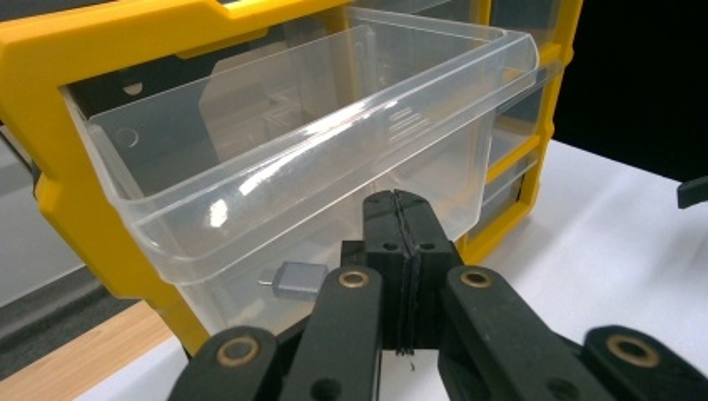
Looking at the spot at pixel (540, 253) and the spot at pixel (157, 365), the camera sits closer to the spot at pixel (157, 365).
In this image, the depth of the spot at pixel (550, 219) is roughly forty-five centimetres.
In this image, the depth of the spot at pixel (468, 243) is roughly forty centimetres.
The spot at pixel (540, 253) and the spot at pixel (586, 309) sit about eight centimetres from each other.
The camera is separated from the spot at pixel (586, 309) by thirty-five centimetres.
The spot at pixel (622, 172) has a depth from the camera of fifty-one centimetres.
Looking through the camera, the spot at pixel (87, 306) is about one hundred twenty-two centimetres away.
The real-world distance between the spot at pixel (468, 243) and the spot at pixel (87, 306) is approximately one hundred thirty-six centimetres.
